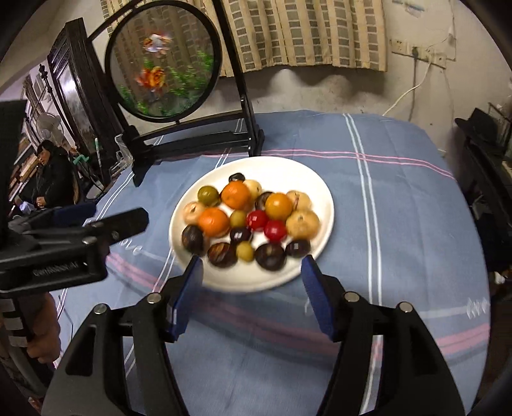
Of the white plate @ (x=276, y=173) and the dark purple fruit @ (x=271, y=256), the one farther from the camera is the white plate.
A gripper closing on the dark purple fruit @ (x=271, y=256) needs an opening of about 4.0 cm.
